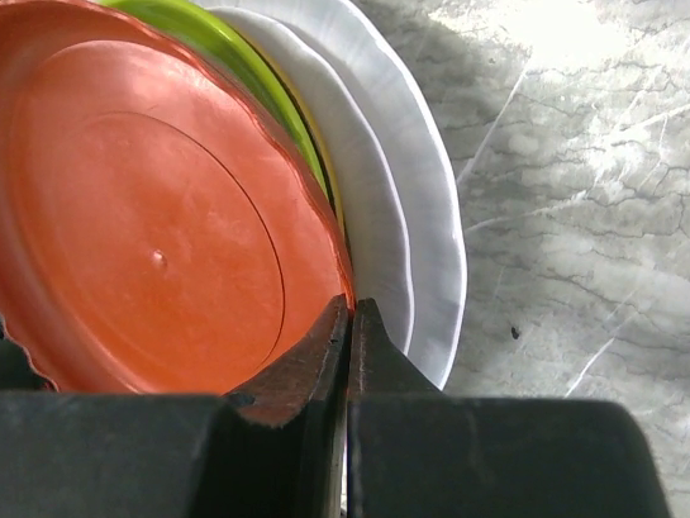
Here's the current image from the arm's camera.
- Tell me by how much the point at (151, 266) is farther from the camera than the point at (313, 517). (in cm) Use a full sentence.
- How much farther the point at (151, 266) is than the point at (313, 517) from the camera: 11.7 centimetres.
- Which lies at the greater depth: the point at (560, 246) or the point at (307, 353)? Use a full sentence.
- Between the point at (560, 246) and the point at (307, 353), the object deeper in the scene is the point at (560, 246).
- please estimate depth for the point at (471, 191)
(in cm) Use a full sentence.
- Looking through the camera, the point at (471, 191) is about 18.2 centimetres away.
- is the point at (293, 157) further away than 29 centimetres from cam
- no
